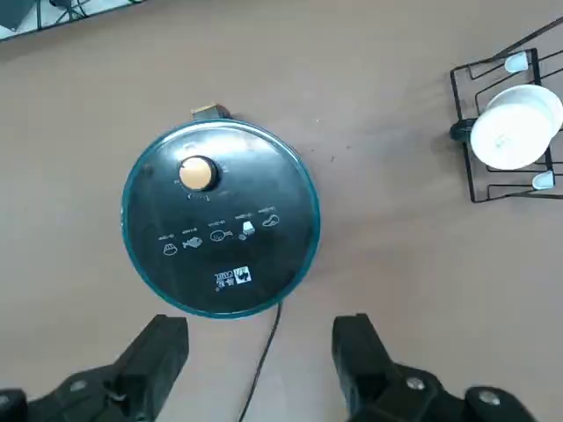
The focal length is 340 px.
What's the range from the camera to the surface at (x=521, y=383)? 0.617 m.
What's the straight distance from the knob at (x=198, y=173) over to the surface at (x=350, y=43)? 0.399 m.
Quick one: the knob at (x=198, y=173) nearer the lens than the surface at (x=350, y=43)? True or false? True.
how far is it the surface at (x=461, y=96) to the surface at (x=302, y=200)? 0.400 m.
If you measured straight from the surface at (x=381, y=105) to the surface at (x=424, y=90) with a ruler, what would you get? 0.075 m.
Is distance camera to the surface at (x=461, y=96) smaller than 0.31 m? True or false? False.
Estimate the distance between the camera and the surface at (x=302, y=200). 0.342 m.
